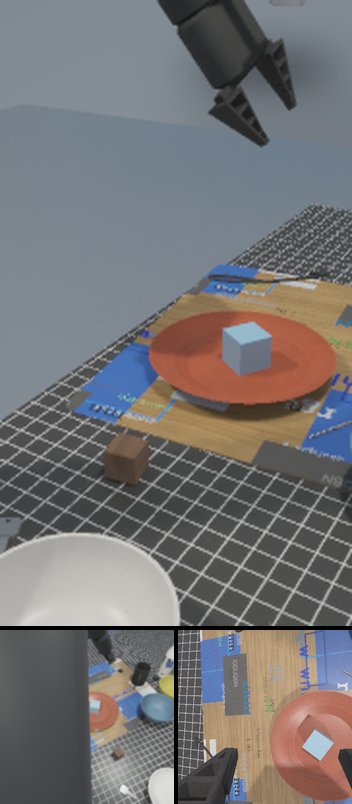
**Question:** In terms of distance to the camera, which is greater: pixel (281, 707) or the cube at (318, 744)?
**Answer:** Pixel (281, 707)

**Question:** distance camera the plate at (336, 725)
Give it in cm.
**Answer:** 32.8 cm

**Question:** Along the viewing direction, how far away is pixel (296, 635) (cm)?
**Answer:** 36.1 cm

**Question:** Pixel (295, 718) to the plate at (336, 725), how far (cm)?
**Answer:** 7.5 cm

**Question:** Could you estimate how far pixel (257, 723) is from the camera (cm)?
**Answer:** 38.6 cm

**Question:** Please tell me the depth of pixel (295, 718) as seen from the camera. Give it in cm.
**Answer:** 34.9 cm

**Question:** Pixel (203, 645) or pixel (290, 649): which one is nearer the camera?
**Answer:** Pixel (290, 649)

